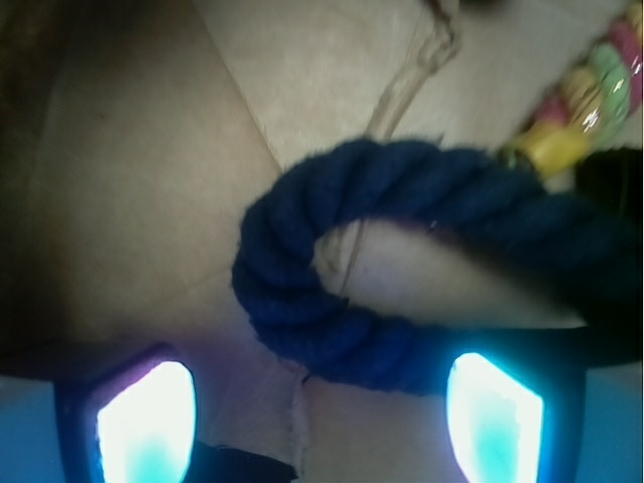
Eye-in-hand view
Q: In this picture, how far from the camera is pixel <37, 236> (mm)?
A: Looks like 88 mm.
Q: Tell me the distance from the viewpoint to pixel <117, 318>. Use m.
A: 0.089 m from the camera.
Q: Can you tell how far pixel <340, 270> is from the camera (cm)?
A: 8.3 cm from the camera.
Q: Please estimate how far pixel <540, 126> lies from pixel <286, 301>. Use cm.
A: About 6.9 cm, straight-line.
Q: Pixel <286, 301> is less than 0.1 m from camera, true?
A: yes
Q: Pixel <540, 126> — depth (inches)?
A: Looks like 2.8 in.
